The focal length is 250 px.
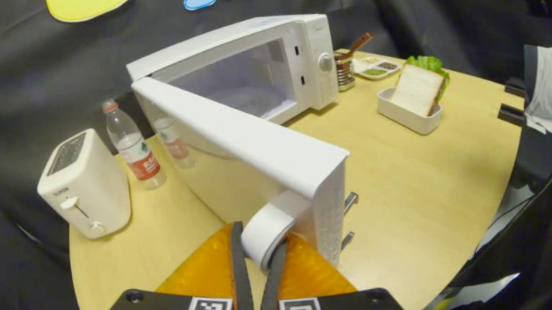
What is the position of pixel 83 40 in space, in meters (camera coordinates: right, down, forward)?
(-0.534, -0.344, 0.458)

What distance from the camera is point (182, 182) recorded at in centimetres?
51.9

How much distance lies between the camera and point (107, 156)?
0.449m

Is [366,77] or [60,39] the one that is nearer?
[60,39]

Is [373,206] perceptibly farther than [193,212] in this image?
No

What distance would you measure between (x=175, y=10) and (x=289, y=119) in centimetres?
52.4

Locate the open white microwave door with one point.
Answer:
[237, 139]

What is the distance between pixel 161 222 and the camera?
16.85 inches

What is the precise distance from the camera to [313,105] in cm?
63.4

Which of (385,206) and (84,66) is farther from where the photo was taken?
(84,66)

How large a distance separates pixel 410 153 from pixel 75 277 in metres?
0.732

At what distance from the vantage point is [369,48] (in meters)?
1.075

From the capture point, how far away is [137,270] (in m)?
0.333

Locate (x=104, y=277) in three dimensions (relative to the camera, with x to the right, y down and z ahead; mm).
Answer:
(-295, 267, 315)

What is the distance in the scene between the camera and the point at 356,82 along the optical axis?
2.500 feet

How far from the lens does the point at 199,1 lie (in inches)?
24.51

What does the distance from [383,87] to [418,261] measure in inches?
23.81

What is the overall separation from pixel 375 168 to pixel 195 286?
0.437 m
